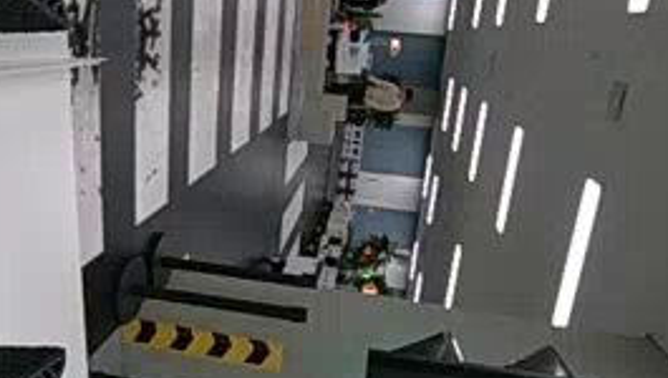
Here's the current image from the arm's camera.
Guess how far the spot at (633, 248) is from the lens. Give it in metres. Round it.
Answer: 3.5 meters
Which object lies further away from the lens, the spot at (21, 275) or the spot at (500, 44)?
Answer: the spot at (500, 44)
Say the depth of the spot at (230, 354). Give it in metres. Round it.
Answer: 2.6 meters
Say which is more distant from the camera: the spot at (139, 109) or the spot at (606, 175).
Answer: the spot at (606, 175)
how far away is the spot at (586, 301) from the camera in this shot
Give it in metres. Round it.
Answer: 4.0 meters
